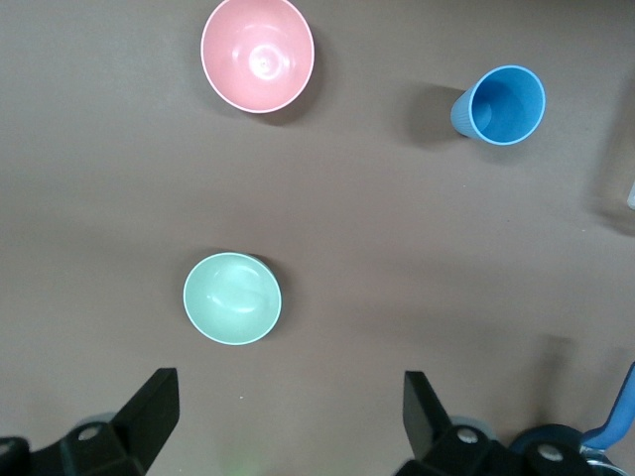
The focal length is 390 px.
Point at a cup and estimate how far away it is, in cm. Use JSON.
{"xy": [499, 111], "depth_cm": 49.5}
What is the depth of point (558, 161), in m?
0.529
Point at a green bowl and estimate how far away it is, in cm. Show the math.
Position in the image: (232, 297)
Opposite edges: (184, 298), (281, 298)
Apparent size = 281 − 184 = 97 px
Real size ≈ 13.7 cm
Depth = focal length × real size / apparent size = 390 × 13.7 / 97 = 55.1 cm
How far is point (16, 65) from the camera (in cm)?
51.2
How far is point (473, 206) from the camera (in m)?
0.545
